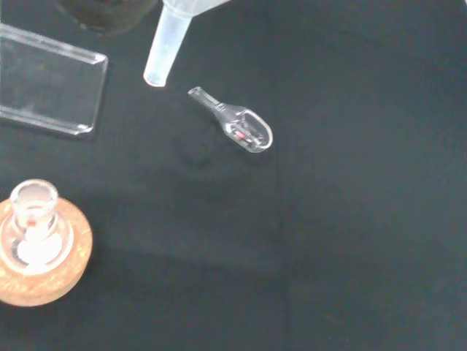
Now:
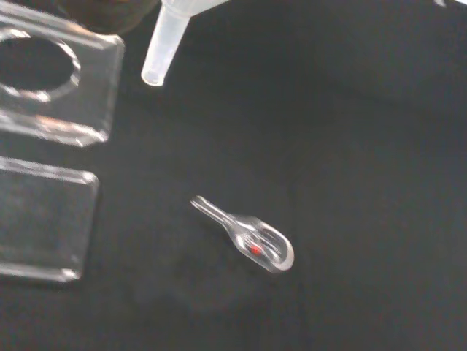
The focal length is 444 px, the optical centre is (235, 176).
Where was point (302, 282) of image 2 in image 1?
[279, 166]
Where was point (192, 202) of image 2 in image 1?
[190, 92]
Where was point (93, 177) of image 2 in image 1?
[103, 60]
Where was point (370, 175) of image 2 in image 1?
[344, 94]
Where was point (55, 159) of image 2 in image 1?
[70, 41]
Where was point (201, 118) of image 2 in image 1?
[197, 28]
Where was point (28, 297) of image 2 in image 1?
[48, 141]
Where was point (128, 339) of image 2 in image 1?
[132, 184]
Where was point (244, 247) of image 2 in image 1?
[230, 133]
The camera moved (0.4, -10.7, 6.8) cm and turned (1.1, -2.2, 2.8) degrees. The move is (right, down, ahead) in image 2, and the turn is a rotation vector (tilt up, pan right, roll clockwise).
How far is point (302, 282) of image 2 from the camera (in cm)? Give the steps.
Same point in image 1: (279, 166)
Lens distortion: small
Without the rotation = (279, 166) rotated by (-1.1, 2.2, -2.8) degrees = (296, 172)
Shift in y = 172 - 282 = -110 px
Pixels from centre = 172 - 176 = -4 px
Depth = (focal length * move down - pixels from centre * move ahead) / shift = (444 * (-10.7) - (-4) * 6.8) / (-110) = (-4750.8 - (-27.2)) / (-110) = -4723.6 / (-110) = 42.9 cm
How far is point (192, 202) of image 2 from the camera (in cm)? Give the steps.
Same point in image 1: (190, 92)
Lens distortion: small
Without the rotation = (190, 92) rotated by (-1.1, 2.2, -2.8) degrees = (203, 103)
Shift in y = 103 - 202 = -99 px
Pixels from centre = 103 - 176 = -73 px
Depth = (focal length * move down - pixels from centre * move ahead) / shift = (444 * (-10.7) - (-73) * 6.8) / (-99) = (-4750.8 - (-496.4)) / (-99) = -4254.4 / (-99) = 43.0 cm
